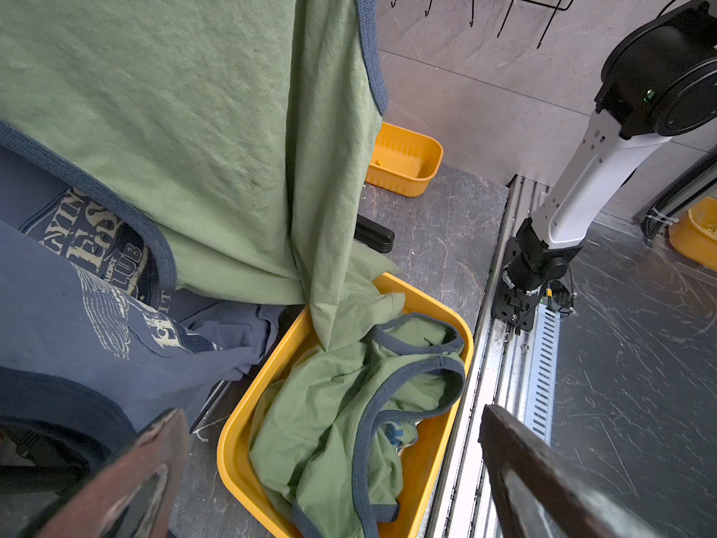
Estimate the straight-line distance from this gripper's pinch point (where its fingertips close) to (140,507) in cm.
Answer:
5.5

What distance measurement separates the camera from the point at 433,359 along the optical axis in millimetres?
411

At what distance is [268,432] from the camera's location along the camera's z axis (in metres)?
0.366

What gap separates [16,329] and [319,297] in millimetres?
262

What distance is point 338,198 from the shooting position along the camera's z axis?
0.957 ft

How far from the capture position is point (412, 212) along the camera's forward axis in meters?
0.706

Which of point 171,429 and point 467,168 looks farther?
point 467,168

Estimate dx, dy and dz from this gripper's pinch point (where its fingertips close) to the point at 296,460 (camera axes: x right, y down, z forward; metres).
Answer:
(-0.070, 0.175, 0.280)

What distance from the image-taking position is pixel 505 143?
0.775m

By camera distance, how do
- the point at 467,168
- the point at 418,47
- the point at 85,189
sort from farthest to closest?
the point at 467,168 → the point at 418,47 → the point at 85,189

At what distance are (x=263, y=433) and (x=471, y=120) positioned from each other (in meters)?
0.779

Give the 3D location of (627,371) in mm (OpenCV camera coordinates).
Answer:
(456, 163, 565)

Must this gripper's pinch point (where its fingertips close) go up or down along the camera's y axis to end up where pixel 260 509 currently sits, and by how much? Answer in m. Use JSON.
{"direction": "down", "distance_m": 0.199}

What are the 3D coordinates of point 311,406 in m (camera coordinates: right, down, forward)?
(-0.064, 0.170, 0.402)

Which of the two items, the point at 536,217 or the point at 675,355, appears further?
the point at 675,355

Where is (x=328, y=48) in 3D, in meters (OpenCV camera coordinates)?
(-0.023, -0.153, 0.216)

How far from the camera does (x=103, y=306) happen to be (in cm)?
19.3

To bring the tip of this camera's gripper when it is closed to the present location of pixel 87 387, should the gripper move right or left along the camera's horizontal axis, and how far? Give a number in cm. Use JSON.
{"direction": "left", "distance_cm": 14.7}

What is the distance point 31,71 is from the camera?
17.2 centimetres

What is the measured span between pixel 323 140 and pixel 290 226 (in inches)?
4.85

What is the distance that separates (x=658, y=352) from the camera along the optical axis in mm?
595

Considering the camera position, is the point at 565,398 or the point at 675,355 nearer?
the point at 565,398

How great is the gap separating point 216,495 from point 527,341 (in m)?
0.541

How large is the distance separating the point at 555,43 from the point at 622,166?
0.389 meters

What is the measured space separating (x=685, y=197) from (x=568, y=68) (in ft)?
1.160

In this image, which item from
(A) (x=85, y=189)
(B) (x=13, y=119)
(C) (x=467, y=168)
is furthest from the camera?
(C) (x=467, y=168)

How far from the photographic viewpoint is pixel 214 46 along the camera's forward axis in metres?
0.194
